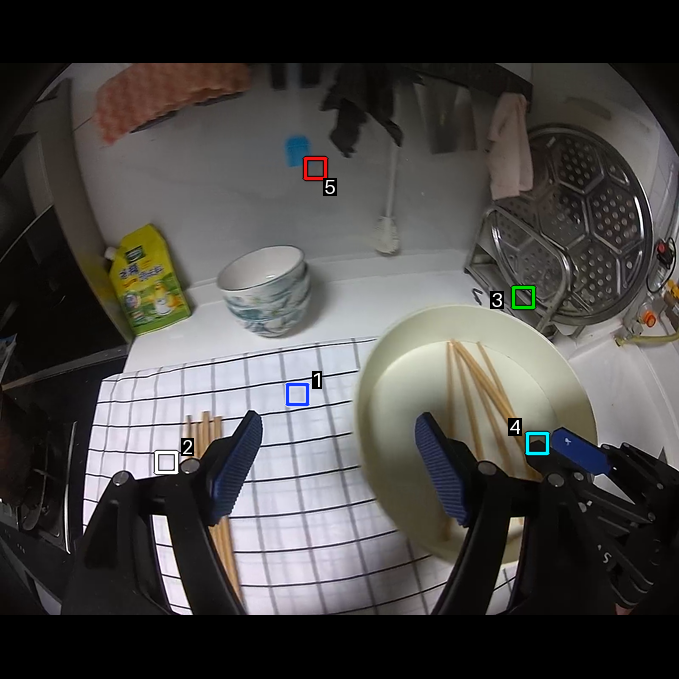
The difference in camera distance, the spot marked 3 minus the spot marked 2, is 106 millimetres.
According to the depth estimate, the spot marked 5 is 302 millimetres from the camera.
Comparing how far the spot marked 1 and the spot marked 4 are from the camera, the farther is the spot marked 1.
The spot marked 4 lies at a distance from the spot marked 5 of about 395 millimetres.
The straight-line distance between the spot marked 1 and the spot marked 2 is 188 millimetres.
